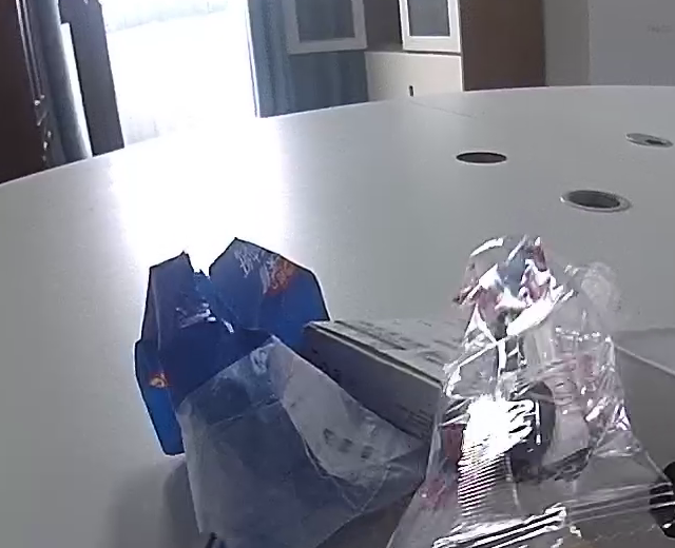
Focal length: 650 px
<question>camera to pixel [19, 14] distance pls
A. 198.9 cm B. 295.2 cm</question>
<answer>A</answer>
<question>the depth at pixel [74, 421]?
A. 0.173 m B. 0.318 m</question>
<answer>B</answer>
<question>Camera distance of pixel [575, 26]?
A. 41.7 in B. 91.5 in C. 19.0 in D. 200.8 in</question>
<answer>B</answer>
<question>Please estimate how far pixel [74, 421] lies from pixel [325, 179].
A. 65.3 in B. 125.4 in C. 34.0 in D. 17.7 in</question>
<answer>D</answer>
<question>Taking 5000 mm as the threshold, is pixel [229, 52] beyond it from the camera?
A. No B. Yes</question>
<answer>A</answer>
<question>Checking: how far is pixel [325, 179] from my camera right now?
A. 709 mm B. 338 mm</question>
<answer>A</answer>
